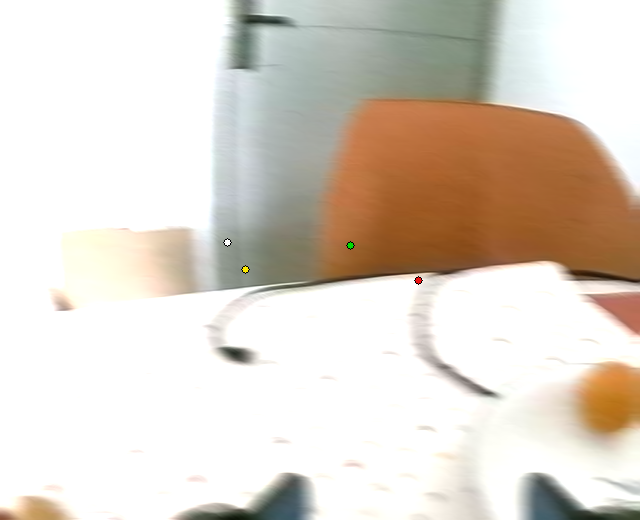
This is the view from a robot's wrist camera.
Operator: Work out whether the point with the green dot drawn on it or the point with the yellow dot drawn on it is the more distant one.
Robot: The point with the yellow dot drawn on it
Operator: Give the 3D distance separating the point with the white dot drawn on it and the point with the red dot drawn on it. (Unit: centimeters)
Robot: 127.9 cm
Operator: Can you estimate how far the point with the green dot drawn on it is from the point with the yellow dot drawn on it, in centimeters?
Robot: 117.8 cm
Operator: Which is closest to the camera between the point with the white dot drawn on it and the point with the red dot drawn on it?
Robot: The point with the red dot drawn on it
